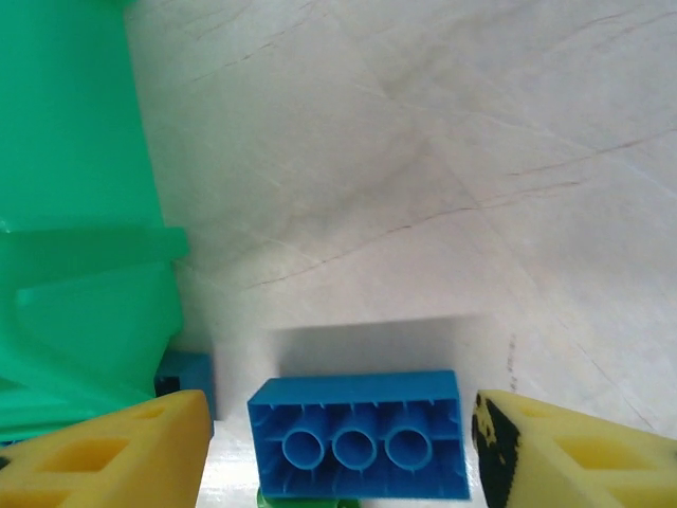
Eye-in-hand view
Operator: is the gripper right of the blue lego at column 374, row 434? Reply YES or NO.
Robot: NO.
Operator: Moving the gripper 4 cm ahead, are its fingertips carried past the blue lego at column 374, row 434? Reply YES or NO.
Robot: YES.
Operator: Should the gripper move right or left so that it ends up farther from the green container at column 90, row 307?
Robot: right
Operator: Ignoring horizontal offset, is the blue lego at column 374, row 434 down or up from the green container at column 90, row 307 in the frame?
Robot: down
